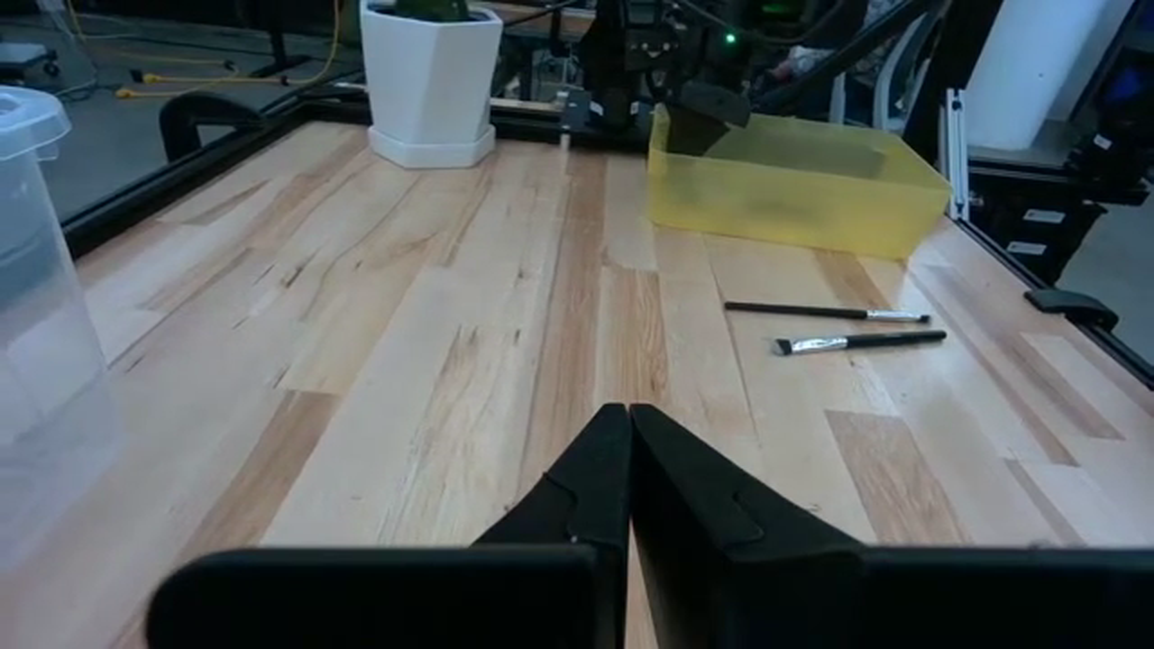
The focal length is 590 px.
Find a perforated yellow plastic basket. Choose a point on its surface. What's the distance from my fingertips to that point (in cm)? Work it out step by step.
Where the fingertips would meet: pixel (635, 432), depth ≈ 11.0 cm
Perforated yellow plastic basket: pixel (803, 182), depth ≈ 48.1 cm
Forward = object depth - fingertip depth = 48.1 - 11.0 = 37.1 cm
Right of the fingertips ≈ 17.3 cm
Down from the fingertips ≈ -14.1 cm
Total distance = sqrt(forward^2 + right^2 + down^2) = sqrt(37.1^2 + 17.3^2 + (-14.1)^2) = 43.3 cm
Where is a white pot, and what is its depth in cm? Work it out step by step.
Pixel: (430, 60)
Opposite edges: (369, 82), (489, 90)
Span in pixels = sqrt((489 - 369)^2 + (90 - 82)^2) = 120 px
Real span ≈ 11.7 cm
Distance from the camera = focal length * real span / span in pixels = 590 * 11.7 / 120 = 57.5 cm
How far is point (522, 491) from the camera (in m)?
0.27
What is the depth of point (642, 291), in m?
0.43
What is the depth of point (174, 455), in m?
0.27
